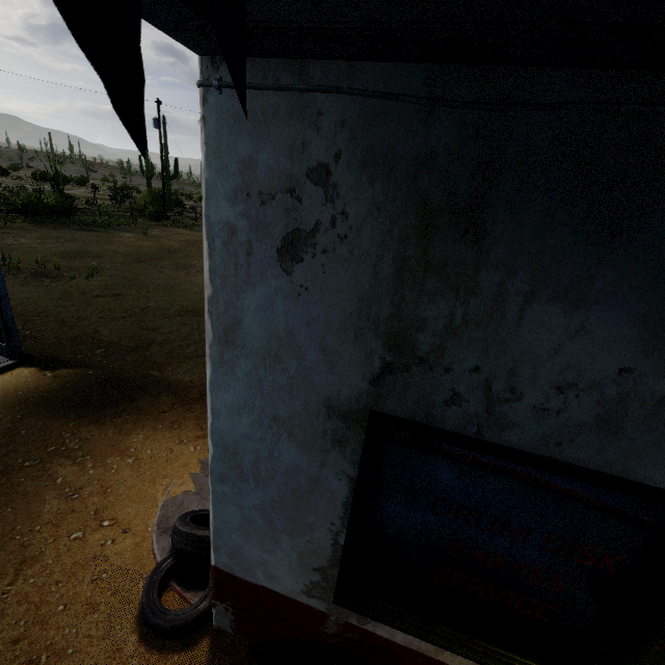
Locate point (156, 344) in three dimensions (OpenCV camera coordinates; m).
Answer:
(-3.97, 0.27, 7.50)

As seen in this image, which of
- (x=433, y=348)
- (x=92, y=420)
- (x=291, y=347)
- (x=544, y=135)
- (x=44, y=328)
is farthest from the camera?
(x=44, y=328)

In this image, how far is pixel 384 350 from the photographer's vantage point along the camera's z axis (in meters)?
1.59

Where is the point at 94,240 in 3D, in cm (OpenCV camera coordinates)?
(-1214, -468, 1692)

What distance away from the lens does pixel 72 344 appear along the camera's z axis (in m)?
7.00

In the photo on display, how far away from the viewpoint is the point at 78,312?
28.0 ft

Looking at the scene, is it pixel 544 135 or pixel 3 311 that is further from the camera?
pixel 3 311

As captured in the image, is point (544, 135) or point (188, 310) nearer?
point (544, 135)

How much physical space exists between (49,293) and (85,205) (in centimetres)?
2606

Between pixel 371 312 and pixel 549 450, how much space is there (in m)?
1.03

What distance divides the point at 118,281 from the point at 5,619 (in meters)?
10.7

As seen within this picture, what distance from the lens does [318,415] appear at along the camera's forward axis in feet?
5.99

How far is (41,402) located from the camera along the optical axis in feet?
17.3

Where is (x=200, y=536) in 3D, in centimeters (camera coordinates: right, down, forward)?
(-122, 189, 307)

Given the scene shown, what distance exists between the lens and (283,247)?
156 cm

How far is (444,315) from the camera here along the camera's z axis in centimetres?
146

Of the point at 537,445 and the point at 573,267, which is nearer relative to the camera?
the point at 573,267

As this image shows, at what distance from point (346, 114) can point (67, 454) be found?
17.3ft

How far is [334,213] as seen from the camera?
1.45 m

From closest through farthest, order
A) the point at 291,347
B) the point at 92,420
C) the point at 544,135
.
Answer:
the point at 544,135
the point at 291,347
the point at 92,420

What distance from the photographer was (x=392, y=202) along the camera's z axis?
4.48 feet

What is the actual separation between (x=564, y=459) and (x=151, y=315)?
9663 mm

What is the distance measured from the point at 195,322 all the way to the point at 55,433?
4.60 meters
